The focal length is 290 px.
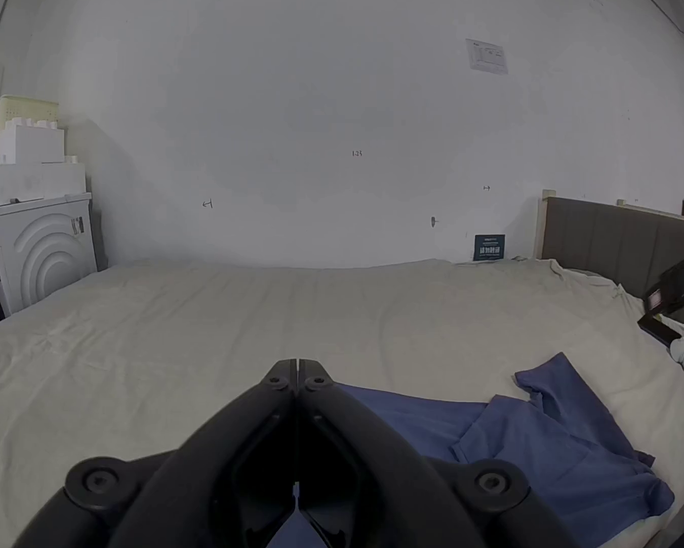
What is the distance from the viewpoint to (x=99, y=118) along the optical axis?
3.017ft

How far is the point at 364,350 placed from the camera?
584 millimetres

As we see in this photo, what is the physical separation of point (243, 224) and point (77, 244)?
0.78 meters

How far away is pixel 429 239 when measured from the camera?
1.23 m

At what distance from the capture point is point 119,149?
988 mm

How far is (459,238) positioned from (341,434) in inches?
51.41

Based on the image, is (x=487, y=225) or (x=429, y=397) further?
(x=487, y=225)

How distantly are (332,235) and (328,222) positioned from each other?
0.185 ft

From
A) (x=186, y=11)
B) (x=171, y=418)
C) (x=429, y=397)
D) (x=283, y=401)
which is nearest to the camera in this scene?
(x=283, y=401)

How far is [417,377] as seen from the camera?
1.636 feet

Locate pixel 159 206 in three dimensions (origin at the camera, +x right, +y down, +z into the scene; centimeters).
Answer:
(-82.2, -29.5, 109.4)

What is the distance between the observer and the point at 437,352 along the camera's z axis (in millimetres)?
575

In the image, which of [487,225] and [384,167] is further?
[487,225]

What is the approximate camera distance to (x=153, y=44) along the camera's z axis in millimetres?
837

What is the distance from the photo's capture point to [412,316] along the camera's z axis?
732mm

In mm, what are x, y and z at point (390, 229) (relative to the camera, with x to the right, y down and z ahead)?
(209, -186, 1206)

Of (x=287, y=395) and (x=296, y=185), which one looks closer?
(x=287, y=395)

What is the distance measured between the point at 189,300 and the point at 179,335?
0.21 m

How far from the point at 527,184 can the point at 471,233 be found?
40.0 cm

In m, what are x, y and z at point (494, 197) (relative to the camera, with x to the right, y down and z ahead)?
(0.721, -0.329, 1.199)

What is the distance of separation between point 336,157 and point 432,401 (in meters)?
0.96

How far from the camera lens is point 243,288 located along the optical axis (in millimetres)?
887

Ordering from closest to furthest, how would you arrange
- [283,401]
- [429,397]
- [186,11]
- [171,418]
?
1. [283,401]
2. [171,418]
3. [429,397]
4. [186,11]
